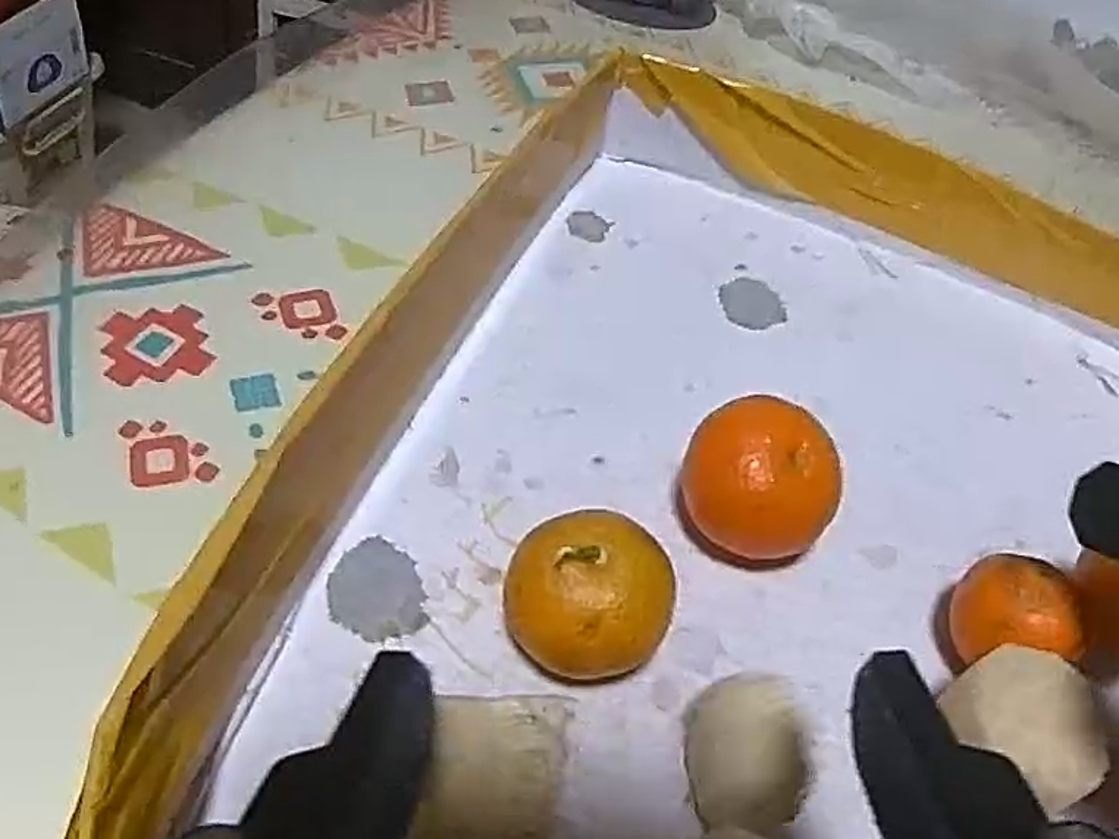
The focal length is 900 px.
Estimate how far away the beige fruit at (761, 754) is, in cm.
17.1
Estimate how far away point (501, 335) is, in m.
0.243
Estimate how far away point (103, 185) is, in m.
0.255
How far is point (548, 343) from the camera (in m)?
0.245
